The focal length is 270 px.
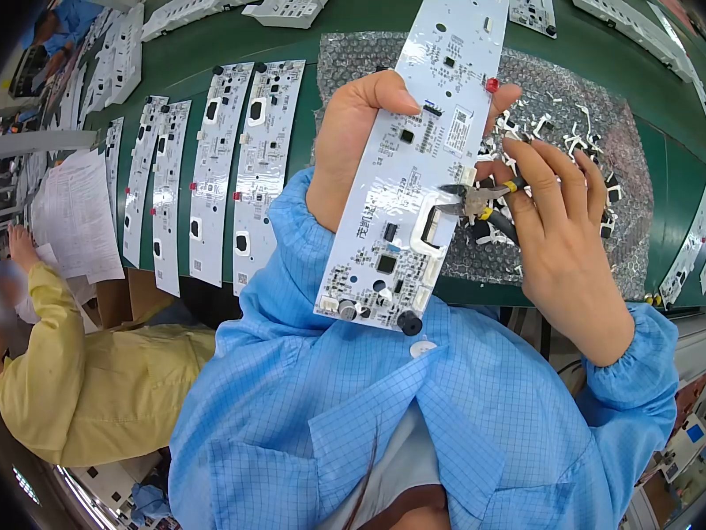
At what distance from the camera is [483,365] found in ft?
0.586

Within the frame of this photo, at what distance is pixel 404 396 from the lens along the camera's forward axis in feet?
0.459

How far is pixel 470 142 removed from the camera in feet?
0.515

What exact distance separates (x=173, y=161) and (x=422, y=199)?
40.2 cm

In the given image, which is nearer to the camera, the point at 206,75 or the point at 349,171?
the point at 349,171

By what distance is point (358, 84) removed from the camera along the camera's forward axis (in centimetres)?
13.2

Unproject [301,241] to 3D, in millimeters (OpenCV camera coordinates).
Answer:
(-35, -16, 180)

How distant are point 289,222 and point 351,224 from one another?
0.163ft

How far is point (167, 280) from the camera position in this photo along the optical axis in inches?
16.11

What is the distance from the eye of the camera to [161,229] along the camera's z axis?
383 mm

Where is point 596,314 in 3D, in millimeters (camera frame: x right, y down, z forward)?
(172, 36, 131)

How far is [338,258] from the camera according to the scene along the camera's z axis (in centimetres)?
16.3

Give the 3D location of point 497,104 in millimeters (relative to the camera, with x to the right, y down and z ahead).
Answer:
(101, -114, 147)

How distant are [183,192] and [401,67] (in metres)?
0.371

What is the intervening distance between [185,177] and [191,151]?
4.1cm

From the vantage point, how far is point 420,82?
14.2 centimetres

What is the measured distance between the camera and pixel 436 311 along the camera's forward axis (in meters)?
0.215

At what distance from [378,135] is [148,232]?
1.510ft

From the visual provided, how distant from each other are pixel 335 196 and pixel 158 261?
16.78 inches

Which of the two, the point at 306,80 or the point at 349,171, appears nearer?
the point at 349,171
